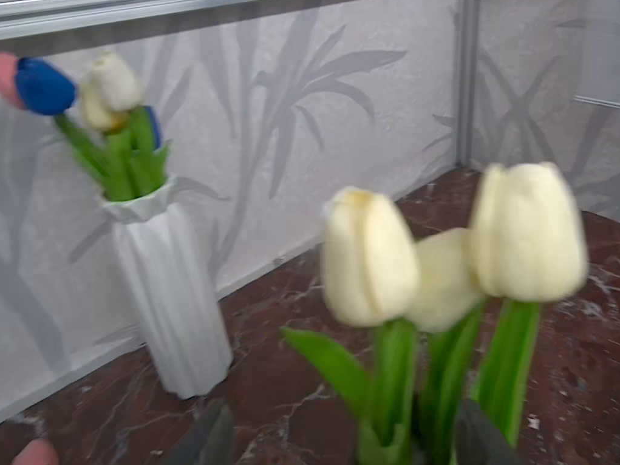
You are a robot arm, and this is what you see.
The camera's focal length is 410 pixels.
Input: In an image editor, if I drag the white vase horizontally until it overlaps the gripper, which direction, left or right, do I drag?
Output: right
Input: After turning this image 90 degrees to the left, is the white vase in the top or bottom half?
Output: bottom
